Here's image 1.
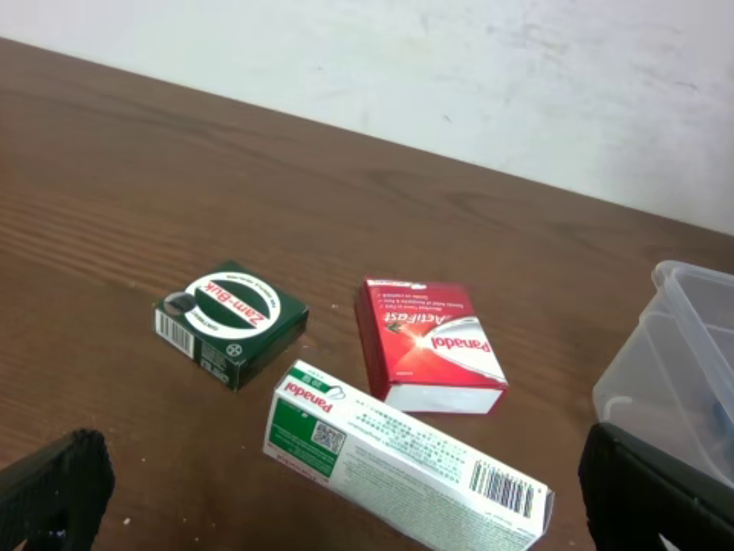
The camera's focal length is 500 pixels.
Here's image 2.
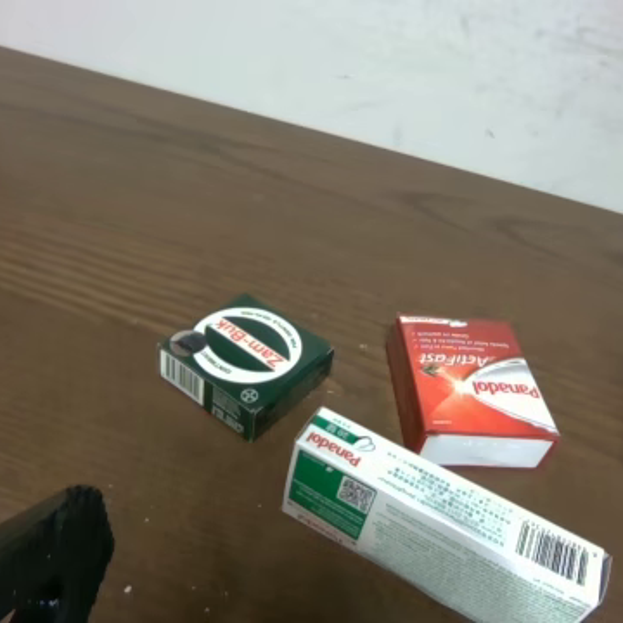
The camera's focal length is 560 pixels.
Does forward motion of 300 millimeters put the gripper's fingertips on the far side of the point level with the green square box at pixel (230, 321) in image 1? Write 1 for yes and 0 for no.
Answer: 1
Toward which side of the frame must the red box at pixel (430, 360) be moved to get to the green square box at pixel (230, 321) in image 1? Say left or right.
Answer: left
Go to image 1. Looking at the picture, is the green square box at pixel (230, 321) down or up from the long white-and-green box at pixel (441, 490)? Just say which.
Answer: up
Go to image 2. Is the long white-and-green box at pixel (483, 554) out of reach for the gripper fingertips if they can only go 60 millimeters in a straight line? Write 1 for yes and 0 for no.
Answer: 1
